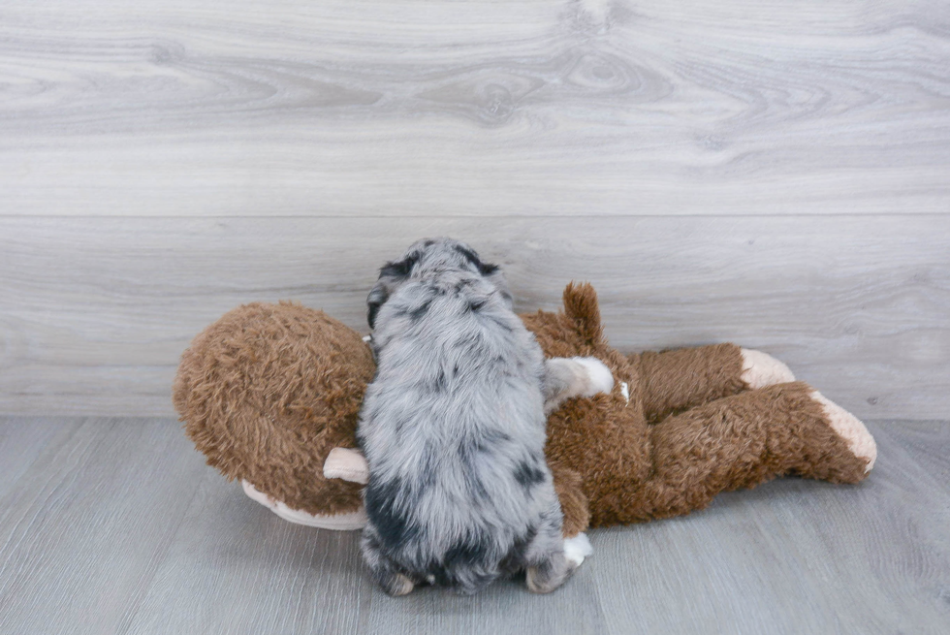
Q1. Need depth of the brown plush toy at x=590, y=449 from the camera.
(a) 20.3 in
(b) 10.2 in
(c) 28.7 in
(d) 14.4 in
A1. (c) 28.7 in

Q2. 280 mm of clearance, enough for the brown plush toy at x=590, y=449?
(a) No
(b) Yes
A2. (b) Yes

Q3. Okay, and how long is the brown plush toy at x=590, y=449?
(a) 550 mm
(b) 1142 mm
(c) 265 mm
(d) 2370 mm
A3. (a) 550 mm

